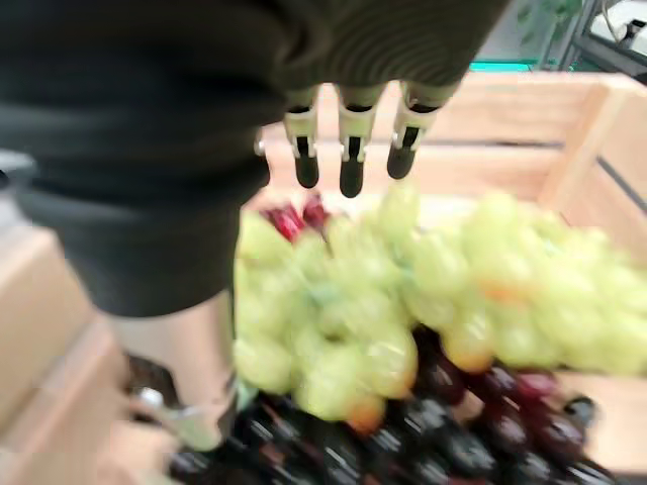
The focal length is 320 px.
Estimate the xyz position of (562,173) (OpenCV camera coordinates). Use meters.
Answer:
(0.263, -0.088, 0.333)

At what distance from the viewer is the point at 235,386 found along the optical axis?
0.088m

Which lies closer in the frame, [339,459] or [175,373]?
[175,373]

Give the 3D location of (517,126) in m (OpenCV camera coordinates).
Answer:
(0.209, -0.131, 0.322)

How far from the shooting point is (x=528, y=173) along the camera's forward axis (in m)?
0.350

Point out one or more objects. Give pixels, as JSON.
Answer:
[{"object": "green grapes", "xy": [404, 294]}]

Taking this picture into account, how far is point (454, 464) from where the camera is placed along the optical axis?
0.462ft

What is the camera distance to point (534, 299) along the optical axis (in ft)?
0.455

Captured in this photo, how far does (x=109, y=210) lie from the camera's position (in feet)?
0.158

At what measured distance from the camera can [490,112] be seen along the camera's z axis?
31.6 cm

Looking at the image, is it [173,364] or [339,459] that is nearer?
[173,364]

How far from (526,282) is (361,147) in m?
0.094

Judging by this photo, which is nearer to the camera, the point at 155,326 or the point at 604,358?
the point at 155,326

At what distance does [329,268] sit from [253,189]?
0.104 metres

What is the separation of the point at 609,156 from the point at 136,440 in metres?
0.444

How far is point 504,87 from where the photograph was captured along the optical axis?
0.985 feet

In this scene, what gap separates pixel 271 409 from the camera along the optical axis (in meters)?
0.149

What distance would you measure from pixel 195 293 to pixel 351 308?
0.088 meters
